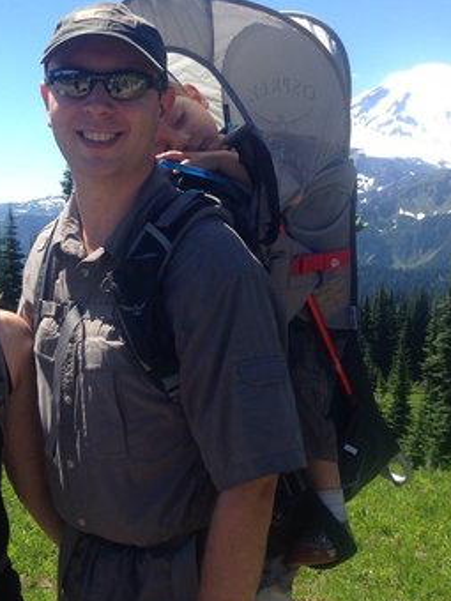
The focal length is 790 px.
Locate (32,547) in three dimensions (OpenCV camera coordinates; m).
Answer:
(-1.81, 2.31, 7.18)

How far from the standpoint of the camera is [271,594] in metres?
2.45

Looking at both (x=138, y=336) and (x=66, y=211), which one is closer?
(x=138, y=336)

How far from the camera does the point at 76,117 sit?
2342 millimetres

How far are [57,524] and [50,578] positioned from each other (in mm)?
4304

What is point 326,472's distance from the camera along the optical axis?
2690mm

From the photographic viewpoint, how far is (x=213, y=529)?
2161 millimetres

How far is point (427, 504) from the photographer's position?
30.6ft

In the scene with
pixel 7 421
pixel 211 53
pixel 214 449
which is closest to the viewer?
pixel 214 449

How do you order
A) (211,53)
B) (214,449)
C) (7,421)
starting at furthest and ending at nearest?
(211,53)
(7,421)
(214,449)

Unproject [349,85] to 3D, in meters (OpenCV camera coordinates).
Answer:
(0.44, -0.77, 2.96)

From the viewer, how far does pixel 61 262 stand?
2576 mm

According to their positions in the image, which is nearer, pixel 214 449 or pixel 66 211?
pixel 214 449

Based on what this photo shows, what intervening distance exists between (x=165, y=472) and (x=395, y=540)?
20.7ft

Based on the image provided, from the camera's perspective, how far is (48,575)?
669cm

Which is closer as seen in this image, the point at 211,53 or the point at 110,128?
the point at 110,128

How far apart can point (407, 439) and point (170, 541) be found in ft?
148

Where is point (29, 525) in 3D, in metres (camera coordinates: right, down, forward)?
(-2.01, 2.31, 7.88)

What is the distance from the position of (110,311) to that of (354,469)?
114cm

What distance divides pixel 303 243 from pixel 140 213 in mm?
639

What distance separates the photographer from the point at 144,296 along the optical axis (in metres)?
2.17

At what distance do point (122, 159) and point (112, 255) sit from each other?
29cm

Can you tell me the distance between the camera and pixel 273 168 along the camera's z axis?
2.53m
